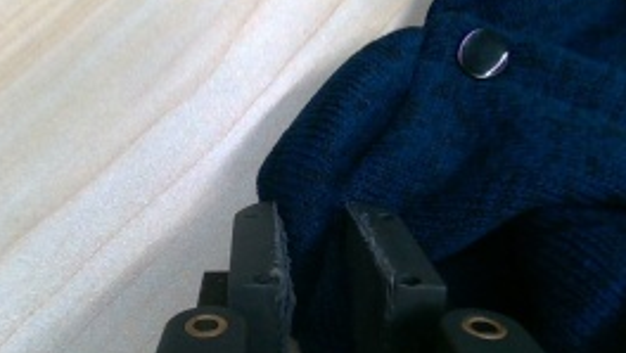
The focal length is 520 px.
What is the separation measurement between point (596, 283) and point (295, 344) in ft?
0.172

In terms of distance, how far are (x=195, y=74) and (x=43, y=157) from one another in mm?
44

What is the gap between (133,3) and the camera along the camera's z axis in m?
0.140

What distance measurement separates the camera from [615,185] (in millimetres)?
98

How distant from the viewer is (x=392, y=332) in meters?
0.075

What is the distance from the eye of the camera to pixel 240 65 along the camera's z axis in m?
0.140

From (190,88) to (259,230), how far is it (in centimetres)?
5.9

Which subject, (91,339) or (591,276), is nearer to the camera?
(591,276)

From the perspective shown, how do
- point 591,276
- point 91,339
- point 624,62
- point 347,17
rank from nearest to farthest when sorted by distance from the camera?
point 591,276 → point 91,339 → point 624,62 → point 347,17

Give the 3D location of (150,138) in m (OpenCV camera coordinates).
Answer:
(-0.041, -0.009, 0.127)

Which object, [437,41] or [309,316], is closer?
[309,316]

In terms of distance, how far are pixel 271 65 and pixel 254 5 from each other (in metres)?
0.019

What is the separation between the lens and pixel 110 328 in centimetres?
10.9

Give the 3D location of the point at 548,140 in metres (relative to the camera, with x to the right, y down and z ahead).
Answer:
(0.044, -0.007, 0.102)

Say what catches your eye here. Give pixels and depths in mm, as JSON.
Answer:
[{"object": "small round metal snap button", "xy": [482, 53], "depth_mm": 119}]

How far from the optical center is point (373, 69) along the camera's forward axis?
0.358ft

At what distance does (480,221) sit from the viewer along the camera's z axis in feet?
0.321

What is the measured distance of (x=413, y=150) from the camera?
0.107m
